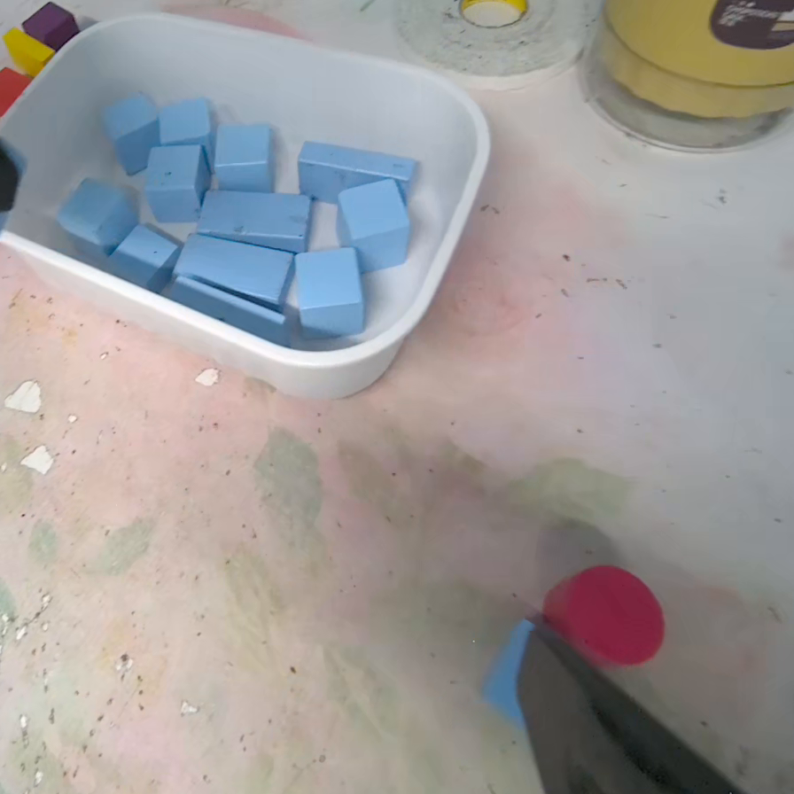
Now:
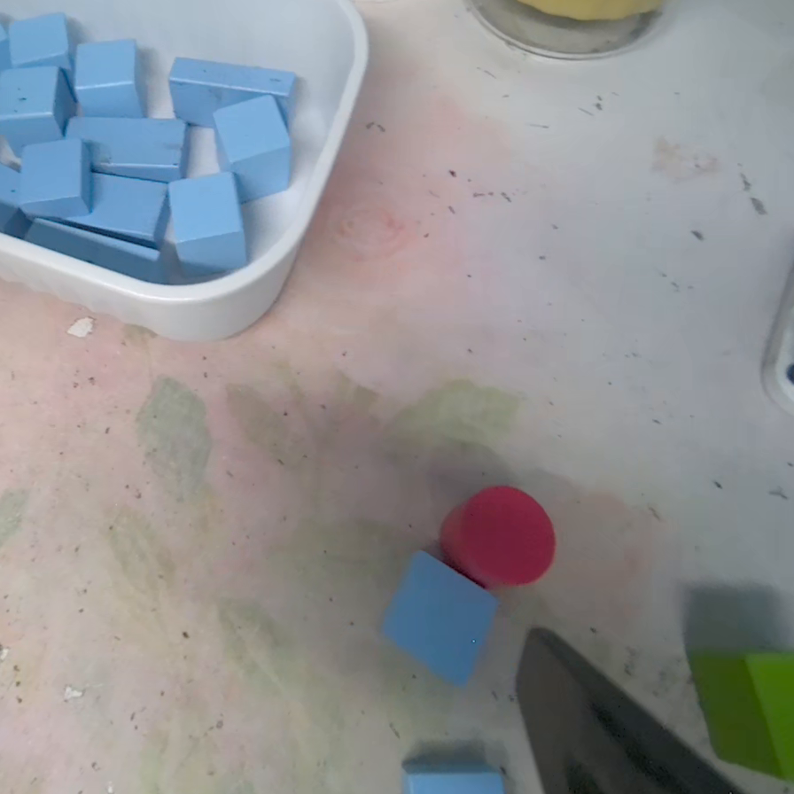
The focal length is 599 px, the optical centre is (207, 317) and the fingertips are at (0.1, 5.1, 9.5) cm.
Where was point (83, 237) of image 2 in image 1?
[216, 297]
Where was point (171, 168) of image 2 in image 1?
[297, 239]
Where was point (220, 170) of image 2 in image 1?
[341, 244]
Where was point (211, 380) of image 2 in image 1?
[324, 436]
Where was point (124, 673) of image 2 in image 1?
[235, 697]
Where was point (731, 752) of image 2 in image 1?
out of view
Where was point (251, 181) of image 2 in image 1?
[370, 255]
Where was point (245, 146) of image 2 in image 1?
[368, 225]
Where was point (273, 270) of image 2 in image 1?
[393, 343]
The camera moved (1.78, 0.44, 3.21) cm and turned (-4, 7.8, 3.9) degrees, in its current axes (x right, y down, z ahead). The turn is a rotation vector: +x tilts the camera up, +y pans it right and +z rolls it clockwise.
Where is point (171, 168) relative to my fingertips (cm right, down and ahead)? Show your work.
Match in image 1: (297, 239)
Lens distortion: small
With the camera's turn undone = (297, 239) rotated by (4, -7.8, -3.9) degrees = (208, 194)
Shift in x = 208 − 171 = 37 px
Pixels from centre = 208 − 207 = 1 px
Depth = (focal length × move right − pixels from centre × move ahead) ÷ shift = (599 × 1.78 − 1 × 3.21) ÷ 37 = (1066.22 − 3.21) ÷ 37 = 1063.01 ÷ 37 = 28.7 cm
Right of the camera ≈ -1.7 cm
Down from the camera ≈ -6.7 cm
From the fingertips = (right, down, depth) − fingertips = (-1.7, -6.7, 28.7) − (0.1, 5.1, 9.5) = (-1.8, -11.8, 19.2) cm
If I closed now, would that point be between the fingertips? no
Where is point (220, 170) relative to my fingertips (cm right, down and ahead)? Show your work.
Match in image 1: (341, 244)
Lens distortion: small
With the camera's turn undone = (341, 244) rotated by (4, -7.8, -3.9) degrees = (252, 197)
Shift in x = 252 − 220 = 32 px
Pixels from centre = 252 − 207 = 45 px
Depth = (focal length × move right − pixels from centre × move ahead) ÷ shift = (599 × 1.78 − 45 × 3.21) ÷ 32 = (1066.22 − 144.45) ÷ 32 = 921.77 ÷ 32 = 28.8 cm
Right of the camera ≈ 0.6 cm
Down from the camera ≈ -6.6 cm
From the fingertips = (right, down, depth) − fingertips = (0.6, -6.6, 28.8) − (0.1, 5.1, 9.5) = (0.5, -11.7, 19.3) cm
If I closed now, would that point be between the fingertips? no
